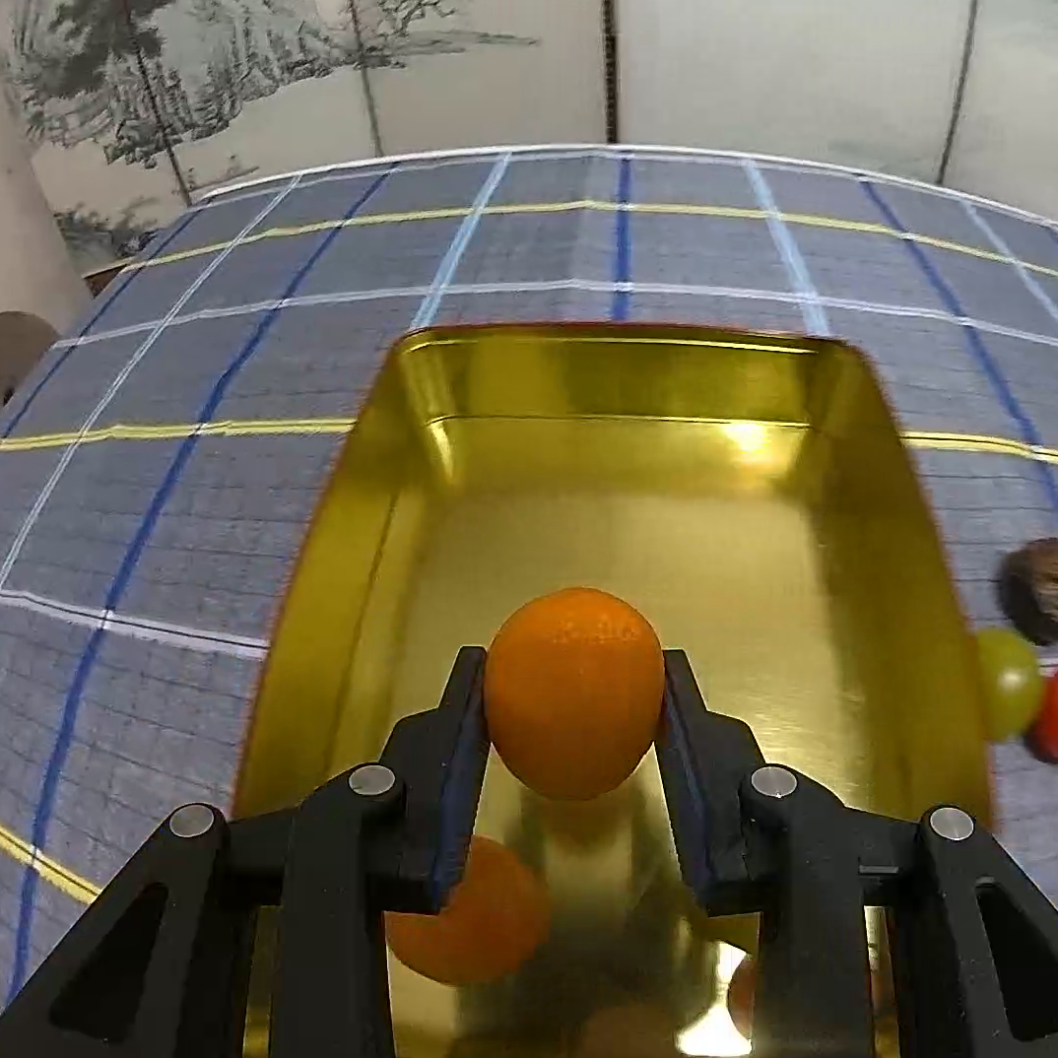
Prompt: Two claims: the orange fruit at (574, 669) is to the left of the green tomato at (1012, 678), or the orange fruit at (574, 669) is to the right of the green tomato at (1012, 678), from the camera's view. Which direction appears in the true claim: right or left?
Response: left

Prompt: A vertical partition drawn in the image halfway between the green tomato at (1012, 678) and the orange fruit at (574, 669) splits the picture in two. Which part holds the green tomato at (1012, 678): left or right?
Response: right

